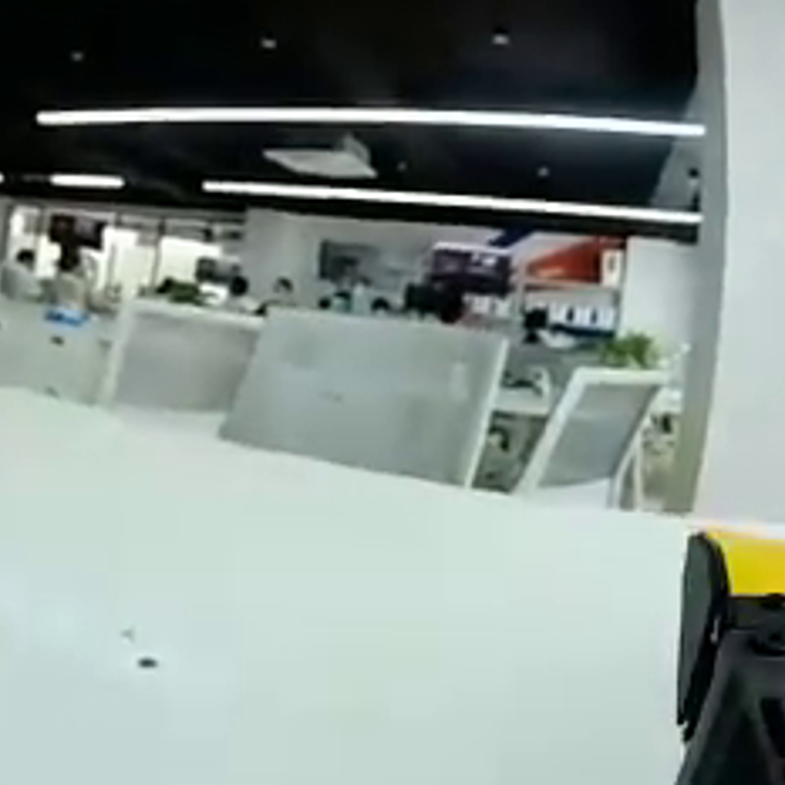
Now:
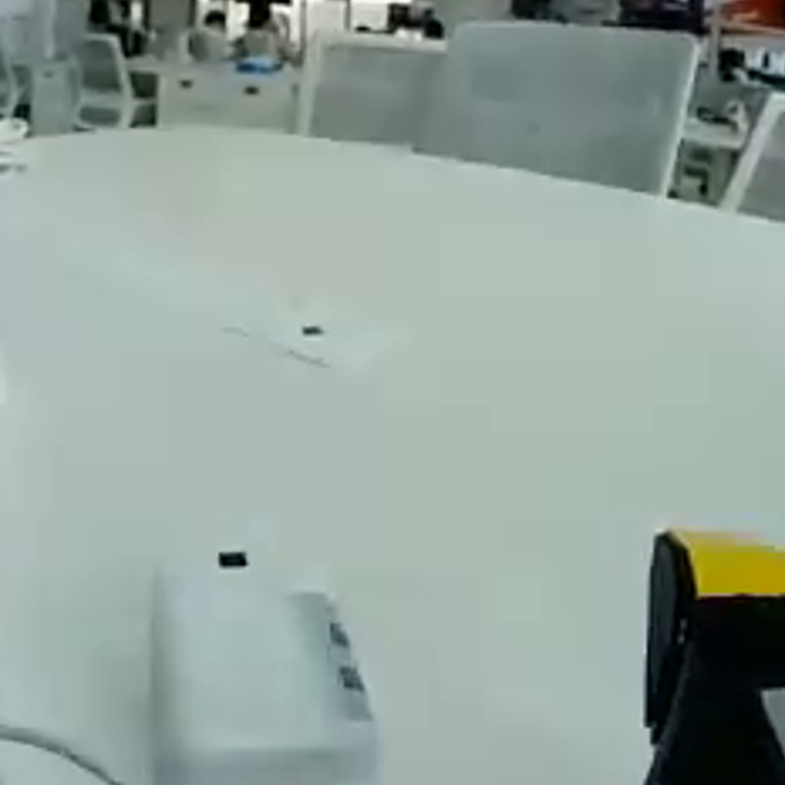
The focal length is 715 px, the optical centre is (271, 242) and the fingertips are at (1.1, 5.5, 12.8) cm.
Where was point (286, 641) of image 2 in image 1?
out of view
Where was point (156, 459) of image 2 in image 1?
out of view
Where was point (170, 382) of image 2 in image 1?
[19, 715]
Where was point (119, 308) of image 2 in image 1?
out of view
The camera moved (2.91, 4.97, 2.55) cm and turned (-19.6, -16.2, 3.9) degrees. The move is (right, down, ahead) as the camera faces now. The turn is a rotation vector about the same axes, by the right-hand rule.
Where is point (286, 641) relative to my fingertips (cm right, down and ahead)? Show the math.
In image 1: out of view, so can't triangulate
Depth by eye ≈ 10.8 cm
Right of the camera ≈ 0.3 cm
Down from the camera ≈ 6.8 cm
Offset = (right, down, depth) - fingertips = (0.3, 6.8, 10.8) - (1.1, 5.5, 12.8) = (-0.8, 1.3, -2.0) cm
Between the fingers? maybe
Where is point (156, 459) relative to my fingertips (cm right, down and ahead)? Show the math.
In image 1: out of view, so can't triangulate
Depth by eye ≈ 23.5 cm
Right of the camera ≈ -4.0 cm
Down from the camera ≈ 7.5 cm
Offset = (right, down, depth) - fingertips = (-4.0, 7.5, 23.5) - (1.1, 5.5, 12.8) = (-5.1, 2.0, 10.7) cm
Between the fingers? no
